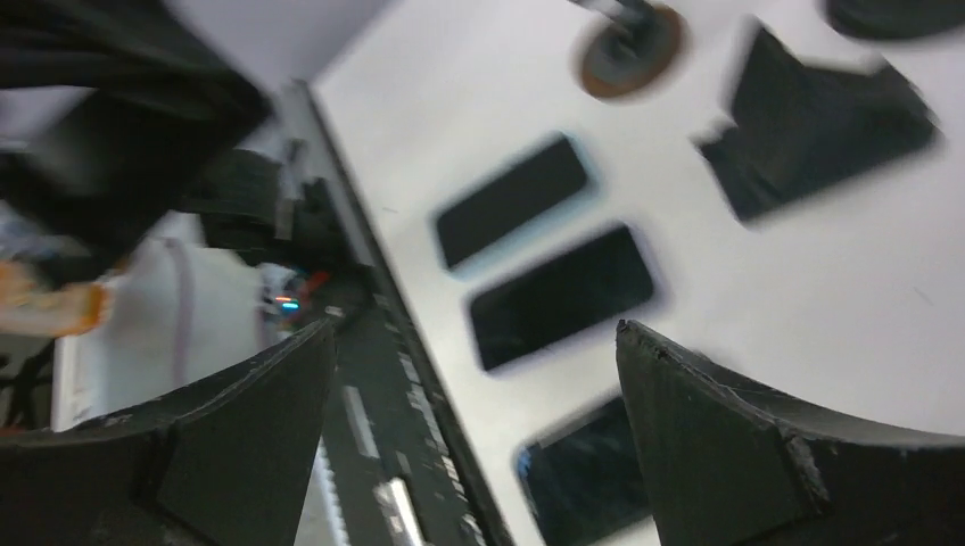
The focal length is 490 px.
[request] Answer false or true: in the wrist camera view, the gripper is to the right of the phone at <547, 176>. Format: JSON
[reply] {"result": "false"}
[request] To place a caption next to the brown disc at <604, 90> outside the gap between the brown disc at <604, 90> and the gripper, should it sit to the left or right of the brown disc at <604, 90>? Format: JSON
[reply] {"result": "right"}
